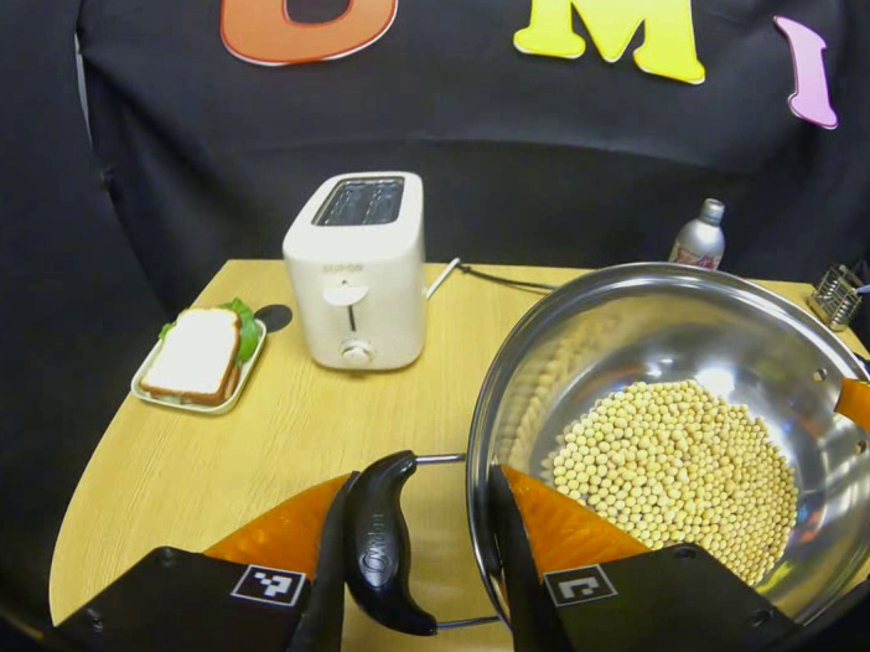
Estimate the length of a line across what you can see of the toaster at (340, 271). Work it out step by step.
Actual size ≈ 11.3 cm
Opposite edges: (289, 272), (422, 270)
Size in the image = sqrt((422 - 289)^2 + (272 - 270)^2) = 133 px
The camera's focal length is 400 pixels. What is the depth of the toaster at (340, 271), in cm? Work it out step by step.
Depth = focal length * actual size / size in the image = 400 * 11.3 / 133 = 34.0 cm
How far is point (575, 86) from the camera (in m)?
0.483
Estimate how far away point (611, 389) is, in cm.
22.4
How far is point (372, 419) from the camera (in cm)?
34.1
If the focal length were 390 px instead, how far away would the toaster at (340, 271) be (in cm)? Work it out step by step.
Depth = focal length * actual size / size in the image = 390 * 11.3 / 133 = 33.1 cm
